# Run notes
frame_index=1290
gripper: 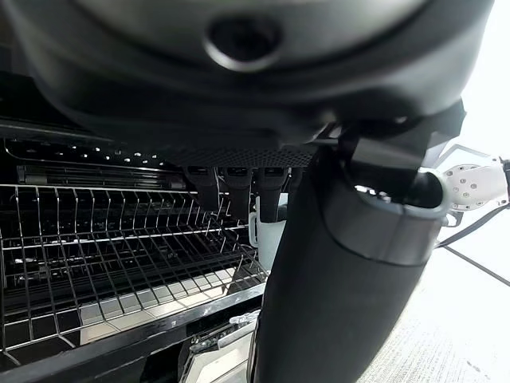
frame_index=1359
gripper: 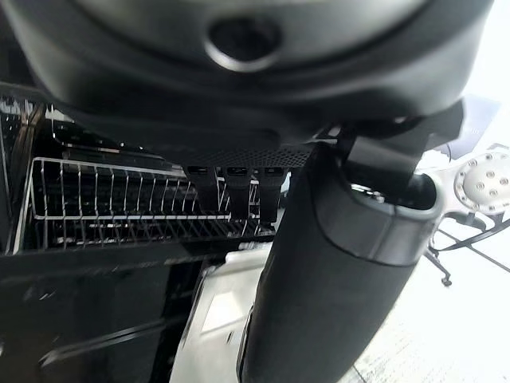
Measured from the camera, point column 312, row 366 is 8 centimeters away.
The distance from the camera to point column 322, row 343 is 8 centimeters.
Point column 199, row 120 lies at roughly 6 centimeters from the camera.
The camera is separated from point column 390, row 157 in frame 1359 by 6 centimeters.
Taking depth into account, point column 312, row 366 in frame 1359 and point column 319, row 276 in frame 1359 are 4 centimeters apart.
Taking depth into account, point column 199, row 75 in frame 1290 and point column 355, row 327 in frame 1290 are 8 centimeters apart.
